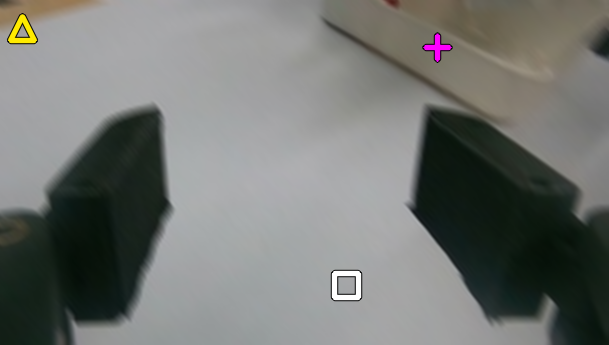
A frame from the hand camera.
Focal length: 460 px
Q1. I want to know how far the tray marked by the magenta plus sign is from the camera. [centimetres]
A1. 38.5 cm.

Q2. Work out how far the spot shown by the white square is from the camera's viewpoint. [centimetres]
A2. 25.3 cm.

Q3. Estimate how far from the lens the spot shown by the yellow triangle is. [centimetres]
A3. 36.1 cm.

